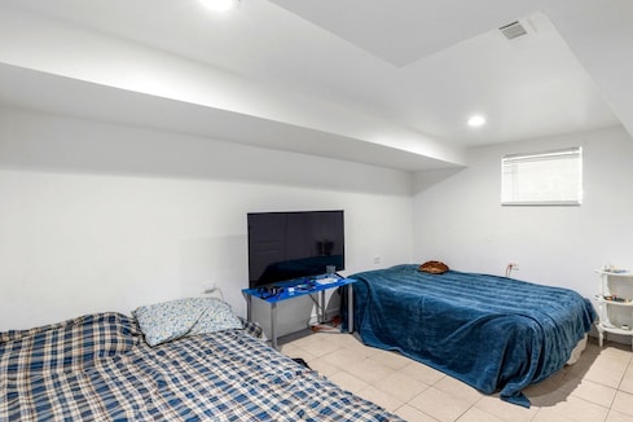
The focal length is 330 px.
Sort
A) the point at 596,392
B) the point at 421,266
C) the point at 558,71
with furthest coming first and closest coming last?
1. the point at 421,266
2. the point at 596,392
3. the point at 558,71

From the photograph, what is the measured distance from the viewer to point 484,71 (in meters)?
2.18

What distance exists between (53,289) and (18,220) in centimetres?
51

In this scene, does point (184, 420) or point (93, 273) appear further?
point (93, 273)

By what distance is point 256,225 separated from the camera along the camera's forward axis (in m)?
3.19

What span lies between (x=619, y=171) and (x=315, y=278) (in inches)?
134

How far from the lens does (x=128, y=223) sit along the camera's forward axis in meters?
2.69

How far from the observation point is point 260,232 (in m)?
3.22

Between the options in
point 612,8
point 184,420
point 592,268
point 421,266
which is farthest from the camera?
point 421,266

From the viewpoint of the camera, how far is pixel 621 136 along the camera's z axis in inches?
136

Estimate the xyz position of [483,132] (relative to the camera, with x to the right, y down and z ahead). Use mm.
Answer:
(1873, -877, 3710)

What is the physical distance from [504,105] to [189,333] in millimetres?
3112

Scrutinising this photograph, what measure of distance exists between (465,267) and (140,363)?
13.5ft

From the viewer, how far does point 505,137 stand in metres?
3.95

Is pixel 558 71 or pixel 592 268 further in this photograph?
pixel 592 268

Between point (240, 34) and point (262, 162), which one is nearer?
point (240, 34)

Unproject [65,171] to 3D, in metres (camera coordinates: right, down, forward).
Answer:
(-1.79, -0.28, 2.42)

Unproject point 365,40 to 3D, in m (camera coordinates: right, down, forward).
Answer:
(0.19, -0.66, 1.30)

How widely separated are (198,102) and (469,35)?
1.59m

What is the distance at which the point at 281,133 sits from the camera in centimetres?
287

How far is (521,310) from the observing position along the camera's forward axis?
282 centimetres

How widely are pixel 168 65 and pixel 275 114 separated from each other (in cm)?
76

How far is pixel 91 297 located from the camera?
98.5 inches
